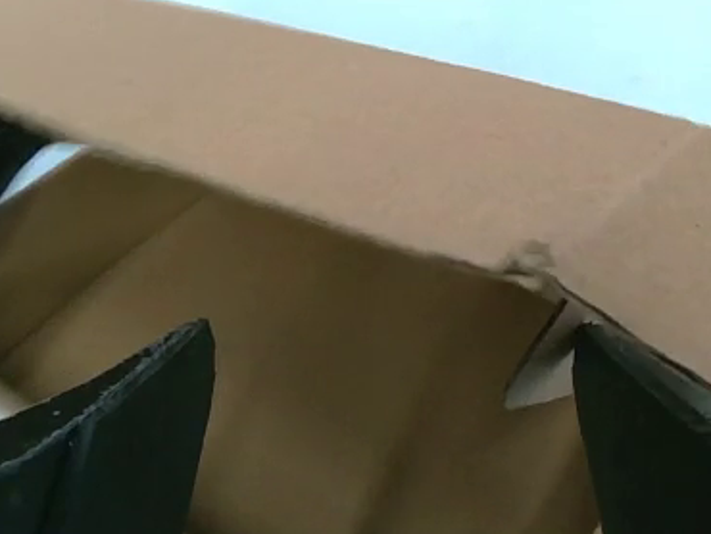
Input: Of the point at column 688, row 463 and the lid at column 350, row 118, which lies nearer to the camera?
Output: The point at column 688, row 463
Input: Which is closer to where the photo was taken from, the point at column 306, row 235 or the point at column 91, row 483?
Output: The point at column 91, row 483
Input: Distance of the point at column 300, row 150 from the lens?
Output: Approximately 14.8 centimeters
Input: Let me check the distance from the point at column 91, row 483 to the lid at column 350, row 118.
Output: Approximately 9.0 centimeters
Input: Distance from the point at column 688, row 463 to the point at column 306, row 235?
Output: Approximately 30.2 centimeters
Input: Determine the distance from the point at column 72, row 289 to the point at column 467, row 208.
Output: Approximately 28.7 centimeters
